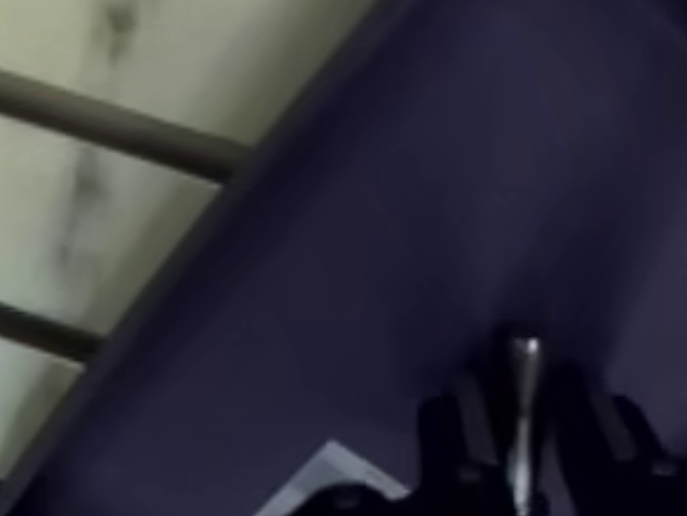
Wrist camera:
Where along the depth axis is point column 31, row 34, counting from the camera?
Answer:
~0.158 m
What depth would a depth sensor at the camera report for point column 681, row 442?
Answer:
~0.184 m
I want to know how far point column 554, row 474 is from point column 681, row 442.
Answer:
~0.030 m
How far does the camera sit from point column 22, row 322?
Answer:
~0.189 m
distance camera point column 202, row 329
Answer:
~0.176 m
